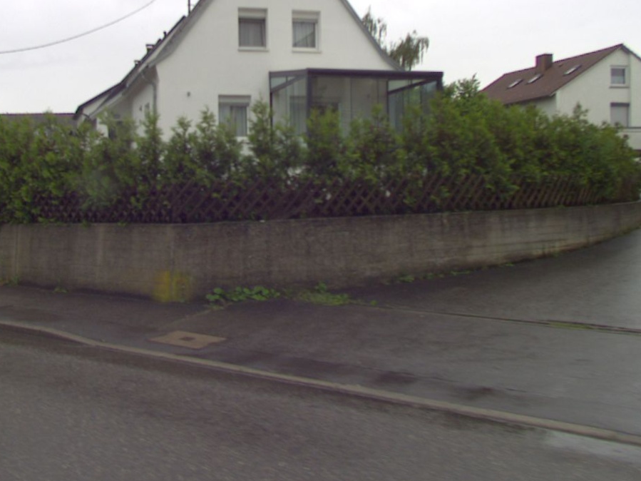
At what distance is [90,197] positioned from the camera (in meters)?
10.1

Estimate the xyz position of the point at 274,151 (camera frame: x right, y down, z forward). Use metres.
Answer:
(-0.66, -1.23, 10.18)

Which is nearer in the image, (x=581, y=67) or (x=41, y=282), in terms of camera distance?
(x=41, y=282)

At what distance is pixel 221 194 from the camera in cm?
979

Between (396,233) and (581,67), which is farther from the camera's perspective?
(581,67)

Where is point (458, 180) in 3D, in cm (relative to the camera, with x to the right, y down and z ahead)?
(209, -91, 1150)

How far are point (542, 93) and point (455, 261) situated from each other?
135 feet

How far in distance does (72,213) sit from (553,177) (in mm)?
8288

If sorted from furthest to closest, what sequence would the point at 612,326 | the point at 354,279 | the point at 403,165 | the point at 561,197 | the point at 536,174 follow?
1. the point at 561,197
2. the point at 536,174
3. the point at 403,165
4. the point at 354,279
5. the point at 612,326

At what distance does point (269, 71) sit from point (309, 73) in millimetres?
3030

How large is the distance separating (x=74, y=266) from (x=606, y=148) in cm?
1023

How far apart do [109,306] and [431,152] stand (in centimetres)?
536

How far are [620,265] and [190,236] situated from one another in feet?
23.0

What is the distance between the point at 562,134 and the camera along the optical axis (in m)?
14.1

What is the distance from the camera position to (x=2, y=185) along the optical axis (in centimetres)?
1157

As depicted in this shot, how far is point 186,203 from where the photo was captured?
9910 millimetres

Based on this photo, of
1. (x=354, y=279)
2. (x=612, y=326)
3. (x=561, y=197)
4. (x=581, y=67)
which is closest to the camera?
(x=612, y=326)

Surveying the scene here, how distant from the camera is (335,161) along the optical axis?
10568mm

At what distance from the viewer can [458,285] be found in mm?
11164

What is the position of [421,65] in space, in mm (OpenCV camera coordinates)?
(6502, -11225, 47939)

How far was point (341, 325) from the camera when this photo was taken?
10.4m

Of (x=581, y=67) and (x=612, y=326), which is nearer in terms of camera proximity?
(x=612, y=326)

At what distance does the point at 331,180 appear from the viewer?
10.6 metres
